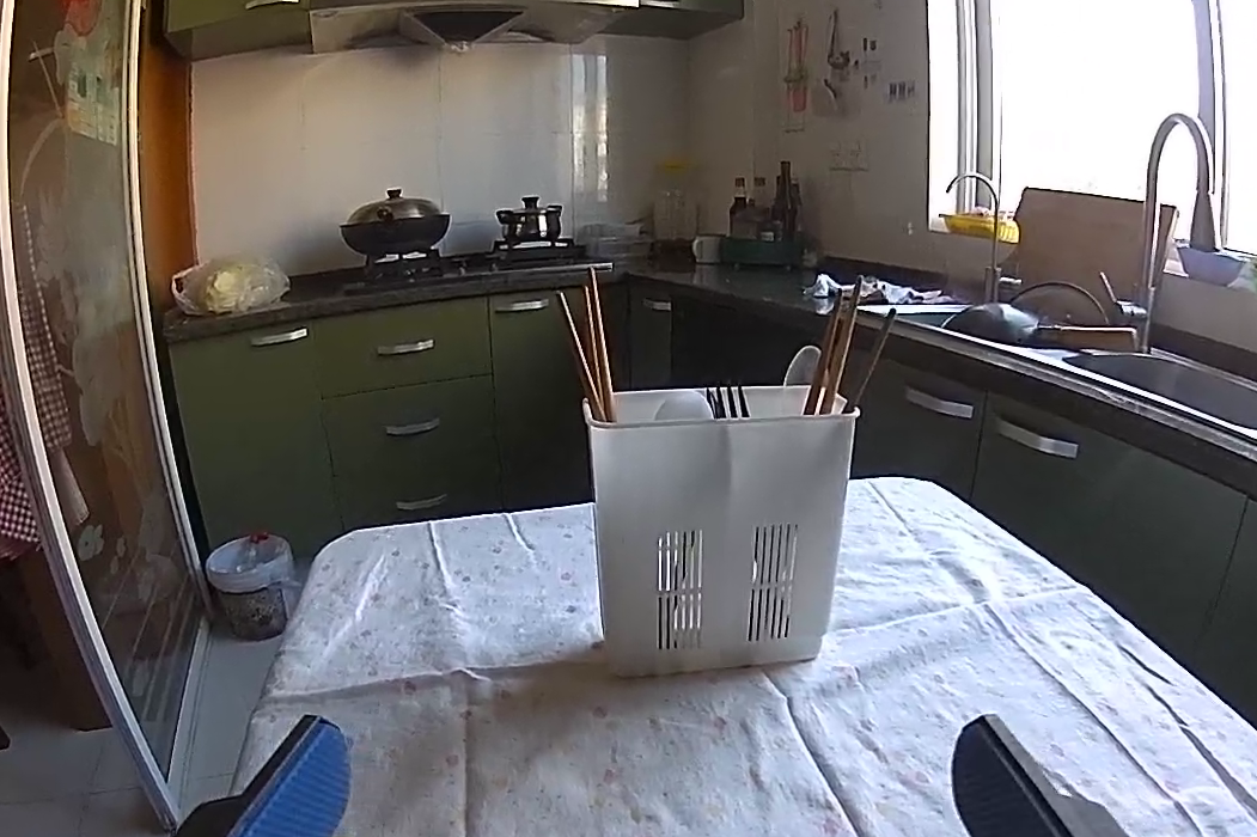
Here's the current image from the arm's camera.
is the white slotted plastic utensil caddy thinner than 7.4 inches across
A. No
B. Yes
B.
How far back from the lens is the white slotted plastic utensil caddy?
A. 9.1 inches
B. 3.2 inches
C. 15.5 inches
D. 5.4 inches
C.
